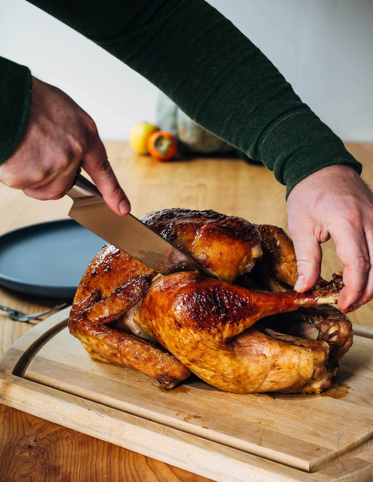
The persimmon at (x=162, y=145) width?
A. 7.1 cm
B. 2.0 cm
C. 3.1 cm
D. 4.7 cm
A
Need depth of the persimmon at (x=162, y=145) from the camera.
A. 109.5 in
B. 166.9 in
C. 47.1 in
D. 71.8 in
D
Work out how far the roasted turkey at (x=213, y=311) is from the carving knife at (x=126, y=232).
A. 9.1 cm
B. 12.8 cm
B
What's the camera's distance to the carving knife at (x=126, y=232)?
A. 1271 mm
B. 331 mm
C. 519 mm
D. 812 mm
D
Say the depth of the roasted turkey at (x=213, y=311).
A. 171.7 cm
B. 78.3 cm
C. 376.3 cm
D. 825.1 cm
B
